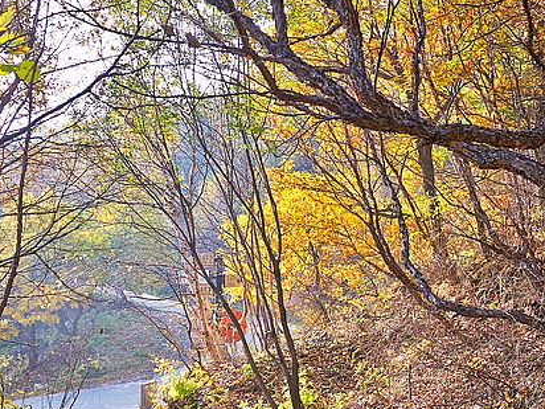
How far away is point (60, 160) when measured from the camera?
7727 millimetres

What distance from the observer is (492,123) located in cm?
807

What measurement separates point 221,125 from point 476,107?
11.4ft

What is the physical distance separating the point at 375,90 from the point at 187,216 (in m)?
5.76

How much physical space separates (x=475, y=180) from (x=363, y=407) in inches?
119

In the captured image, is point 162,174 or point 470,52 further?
point 162,174

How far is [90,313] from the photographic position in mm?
34495

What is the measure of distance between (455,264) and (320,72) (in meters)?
5.21

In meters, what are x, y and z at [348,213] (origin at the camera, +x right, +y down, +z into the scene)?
(1.08, 0.15, 10.07)

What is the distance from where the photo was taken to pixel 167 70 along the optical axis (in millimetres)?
8812

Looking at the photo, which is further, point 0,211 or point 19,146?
point 0,211

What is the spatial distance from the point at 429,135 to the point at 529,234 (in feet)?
9.44

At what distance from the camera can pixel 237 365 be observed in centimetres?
1271

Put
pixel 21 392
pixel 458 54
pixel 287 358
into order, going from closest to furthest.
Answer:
pixel 21 392
pixel 458 54
pixel 287 358

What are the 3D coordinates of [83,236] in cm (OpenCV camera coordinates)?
(-465, 80, 1733)

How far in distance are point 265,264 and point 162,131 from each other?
292cm

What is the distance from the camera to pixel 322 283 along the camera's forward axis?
1348cm

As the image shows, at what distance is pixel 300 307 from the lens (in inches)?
613

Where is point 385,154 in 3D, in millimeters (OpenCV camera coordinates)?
(1336, -576, 8470)

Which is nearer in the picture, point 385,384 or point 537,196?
point 537,196

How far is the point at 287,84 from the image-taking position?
8.78 meters

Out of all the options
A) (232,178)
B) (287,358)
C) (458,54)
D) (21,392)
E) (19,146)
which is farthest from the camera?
(287,358)

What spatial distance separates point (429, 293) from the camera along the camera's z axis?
6.95 m
